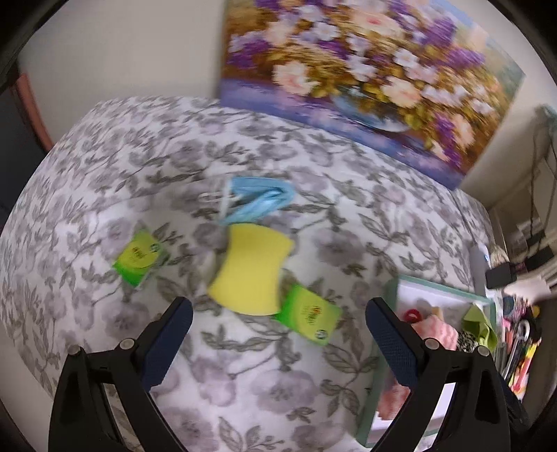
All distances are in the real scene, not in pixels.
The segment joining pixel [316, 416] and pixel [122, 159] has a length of 20 inches.
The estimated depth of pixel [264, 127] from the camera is 15 inches.
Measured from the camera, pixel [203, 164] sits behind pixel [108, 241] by 3 inches.
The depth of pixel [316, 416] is 7 inches.
